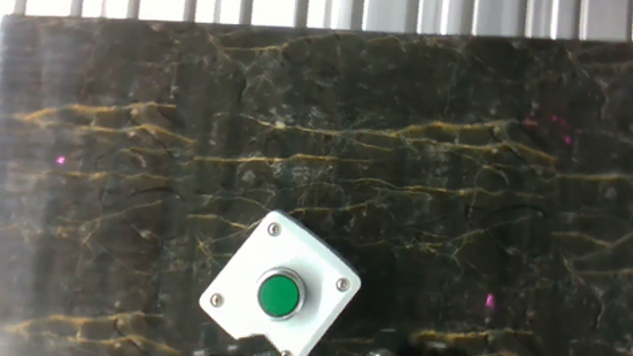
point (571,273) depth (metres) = 0.424
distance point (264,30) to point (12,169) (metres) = 0.201
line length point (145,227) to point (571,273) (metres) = 0.301
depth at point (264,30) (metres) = 0.434
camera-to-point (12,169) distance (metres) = 0.430
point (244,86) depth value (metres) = 0.432
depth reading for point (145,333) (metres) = 0.424
